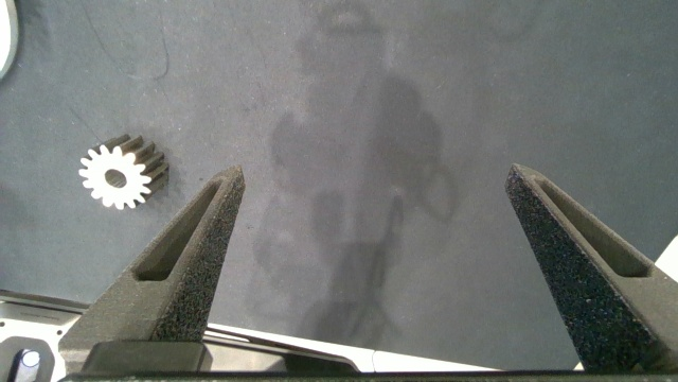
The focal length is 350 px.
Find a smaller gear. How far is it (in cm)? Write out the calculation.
Position in the image: (125, 171)
Endpoints: (110, 140), (139, 203)
Apparent span = sqrt((139 - 110)**2 + (203 - 140)**2) = 69 px
Physical span ~ 4.9 cm
Distance = focal length * physical span / apparent span = 350 * 4.9 / 69 = 24.9 cm
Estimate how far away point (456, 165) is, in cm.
28.1
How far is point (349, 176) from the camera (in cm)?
28.4
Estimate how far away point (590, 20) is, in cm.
23.8
